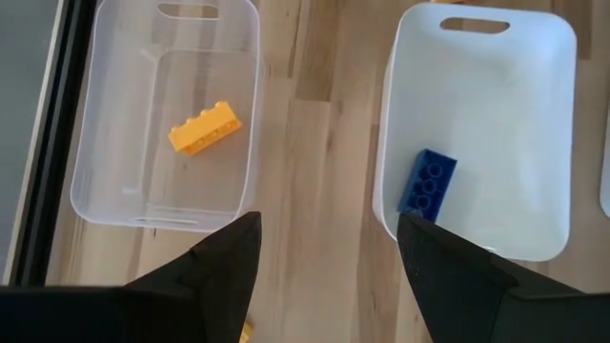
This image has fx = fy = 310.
Depth to the blue block at (426, 183), please. I need it in cm. Leave out the unit.

29.4

Is the yellow block at (203, 128) more than 2 cm in width?

yep

Between the blue block at (426, 183) and the yellow block at (203, 128), how far is it in cm? Leave out the unit.

21.9

Report the longest visible dimension of the yellow block at (203, 128). I need it in cm. Leave out the unit.

6.6

